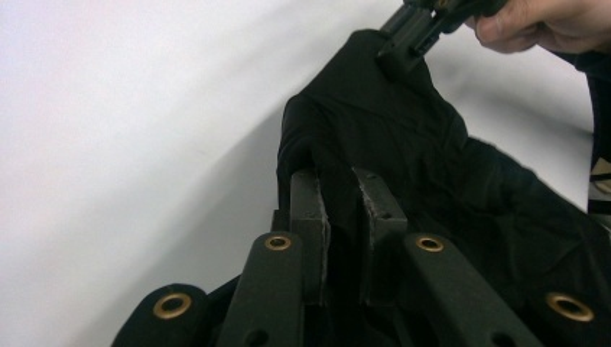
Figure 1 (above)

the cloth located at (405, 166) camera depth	18.3 cm
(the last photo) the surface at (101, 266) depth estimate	15.1 cm
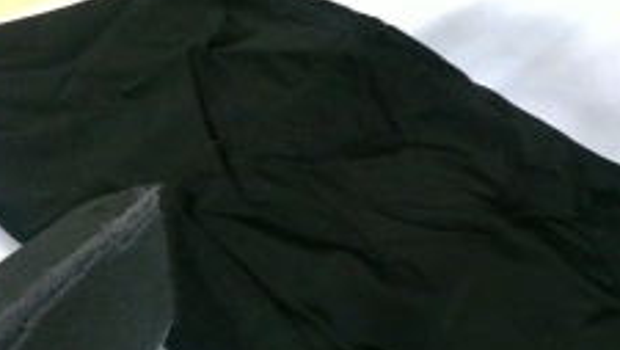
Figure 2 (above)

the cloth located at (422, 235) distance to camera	22.4 cm
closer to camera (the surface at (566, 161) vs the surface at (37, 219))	the surface at (37, 219)
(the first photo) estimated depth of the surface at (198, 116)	21.5 cm
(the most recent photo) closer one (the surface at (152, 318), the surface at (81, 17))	the surface at (152, 318)
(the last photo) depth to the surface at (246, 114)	24.8 cm
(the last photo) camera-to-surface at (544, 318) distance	20.6 cm
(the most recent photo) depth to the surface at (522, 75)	30.2 cm
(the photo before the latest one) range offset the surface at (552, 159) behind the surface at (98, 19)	3.7 cm
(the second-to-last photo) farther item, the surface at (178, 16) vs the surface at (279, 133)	the surface at (178, 16)
